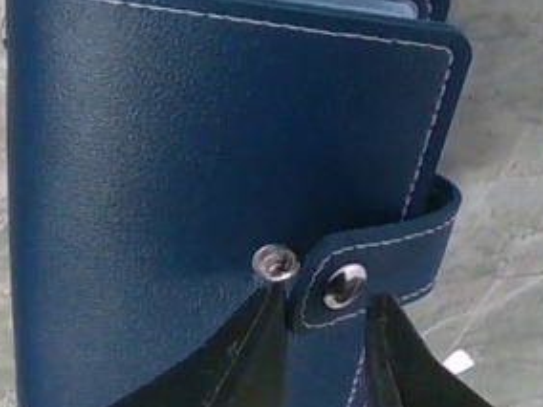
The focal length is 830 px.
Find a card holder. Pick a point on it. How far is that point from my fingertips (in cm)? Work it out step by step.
Where the fingertips would meet: at (321, 307), depth: about 14.9 cm
Card holder: at (234, 81), depth: about 13.7 cm
Forward = object depth - fingertip depth = 13.7 - 14.9 = -1.2 cm
Right of the fingertips: about -1.4 cm
Down from the fingertips: about -3.9 cm
Straight-line distance = sqrt(forward^2 + right^2 + down^2) = sqrt((-1.2)^2 + (-1.4)^2 + (-3.9)^2) = 4.3 cm
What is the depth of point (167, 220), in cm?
14.9
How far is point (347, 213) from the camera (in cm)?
15.3
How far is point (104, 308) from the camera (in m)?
0.158
